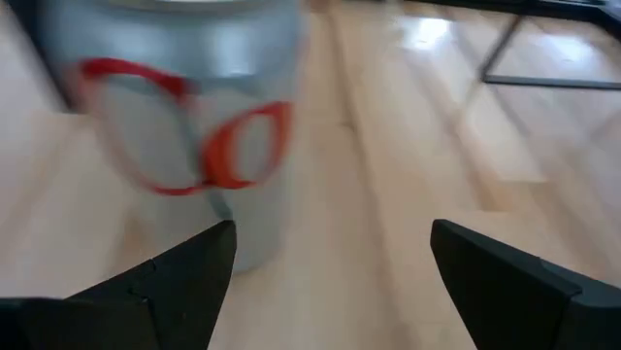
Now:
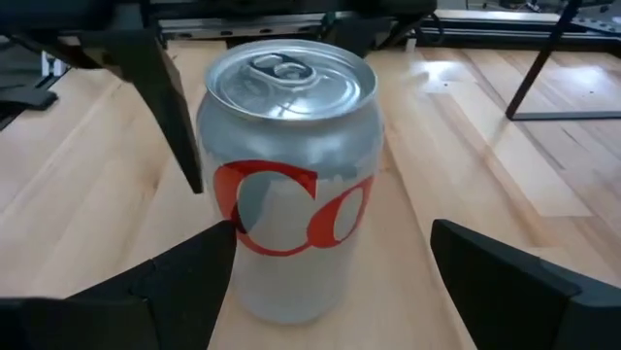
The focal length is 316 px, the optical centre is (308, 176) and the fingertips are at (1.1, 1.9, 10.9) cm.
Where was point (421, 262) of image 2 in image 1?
[370, 220]
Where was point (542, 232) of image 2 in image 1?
[497, 197]
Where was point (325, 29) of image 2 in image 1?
out of view
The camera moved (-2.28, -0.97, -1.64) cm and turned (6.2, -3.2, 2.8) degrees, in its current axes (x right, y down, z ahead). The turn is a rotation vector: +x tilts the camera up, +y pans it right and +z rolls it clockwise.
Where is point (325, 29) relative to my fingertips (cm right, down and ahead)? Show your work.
Same point in image 1: out of view, so can't triangulate
Depth by eye ≈ 14.8 cm
Right of the camera = (x - centre x) · depth / focal length = (325 - 308) · 14.8 / 316 = 0.8 cm
Down from the camera = (y - centre y) · depth / focal length = (29 - 176) · 14.8 / 316 = -6.9 cm
From the fingertips = (right, down, depth) - fingertips = (0.8, -6.9, 14.8) - (1.1, 1.9, 10.9) = (-0.3, -8.8, 3.9) cm
Is that point where the fingertips would close? no
